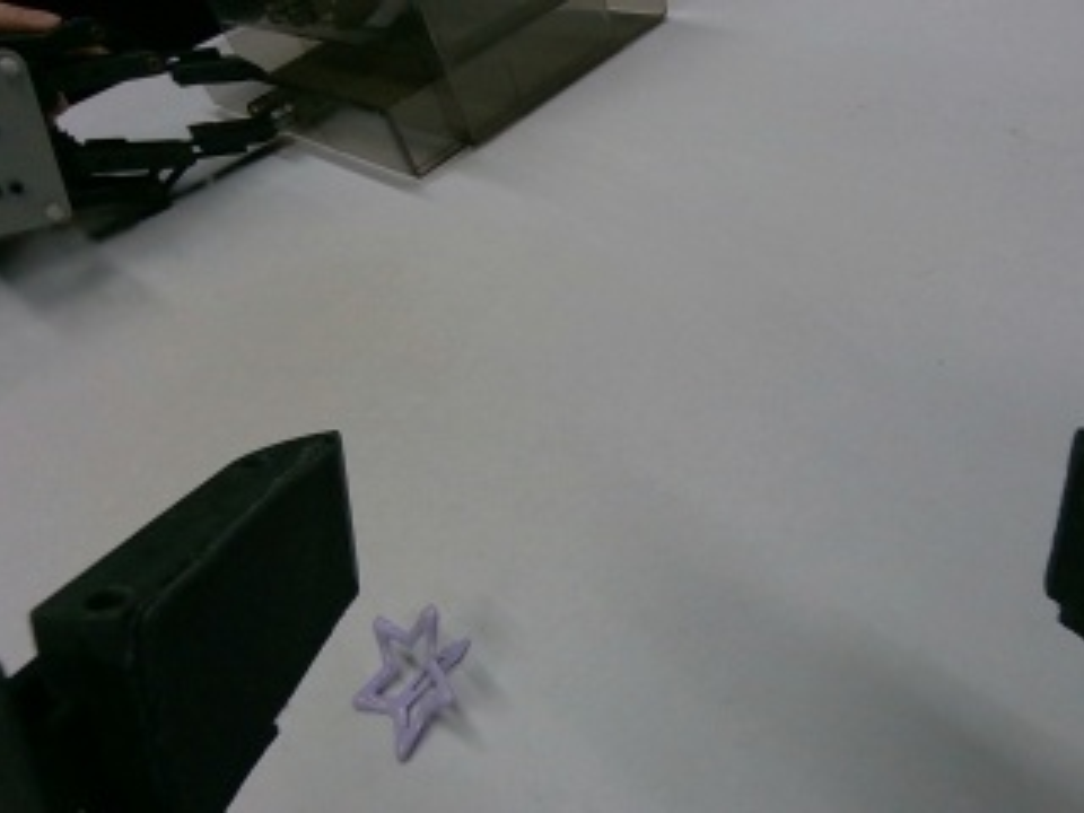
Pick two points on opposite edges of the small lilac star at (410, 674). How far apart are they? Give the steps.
Real size ~ 2.6 cm
Edge pixels: (396, 731), (429, 606)
Apparent size = sqrt((429 - 396)**2 + (731 - 606)**2) = 129 px
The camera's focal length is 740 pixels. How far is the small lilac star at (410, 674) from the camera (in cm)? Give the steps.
Distance from the camera = focal length * real size / apparent size = 740 * 2.6 / 129 = 14.9 cm
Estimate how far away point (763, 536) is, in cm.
16.0
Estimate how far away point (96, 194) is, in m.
0.34
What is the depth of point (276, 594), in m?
0.08
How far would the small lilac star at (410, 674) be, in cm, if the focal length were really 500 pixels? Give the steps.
Distance from the camera = focal length * real size / apparent size = 500 * 2.6 / 129 = 10.1 cm
